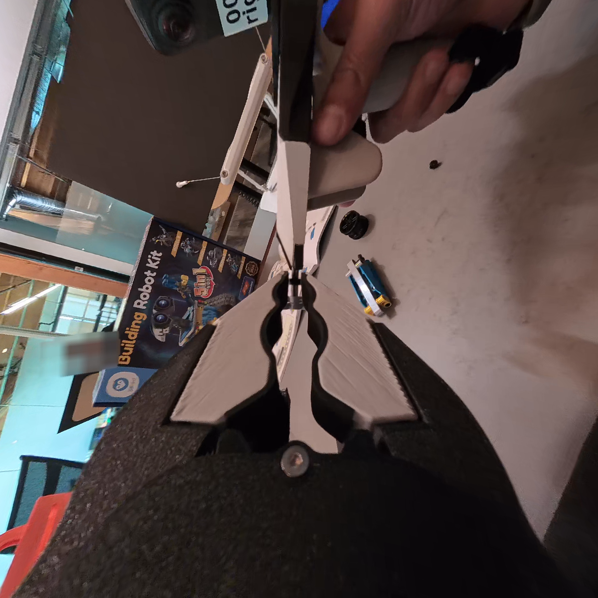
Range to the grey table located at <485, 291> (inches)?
roughly 7.2 in
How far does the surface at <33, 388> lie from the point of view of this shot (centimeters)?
roughly 322.4 cm
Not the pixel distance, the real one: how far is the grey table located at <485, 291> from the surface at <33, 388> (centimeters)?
roughly 481.4 cm
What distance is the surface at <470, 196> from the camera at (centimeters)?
roughly 21.1 cm
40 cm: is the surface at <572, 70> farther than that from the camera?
nope
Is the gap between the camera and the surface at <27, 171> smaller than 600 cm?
yep
